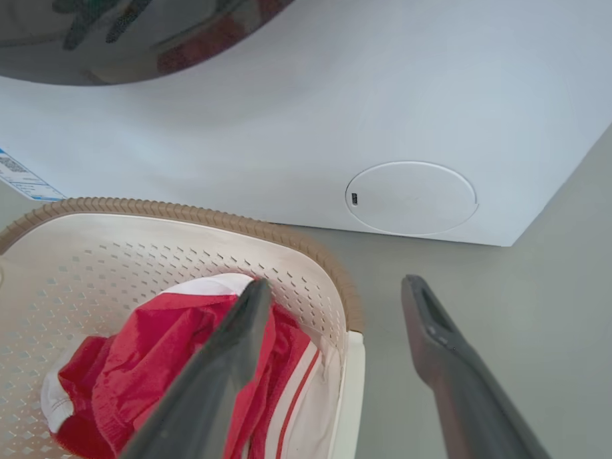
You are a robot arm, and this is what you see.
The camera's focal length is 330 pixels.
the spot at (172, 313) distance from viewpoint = 10.4 in
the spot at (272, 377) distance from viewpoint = 9.5 in
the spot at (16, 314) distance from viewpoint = 10.7 in
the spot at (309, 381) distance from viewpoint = 9.6 in
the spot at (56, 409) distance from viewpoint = 9.9 in
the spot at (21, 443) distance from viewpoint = 10.2 in
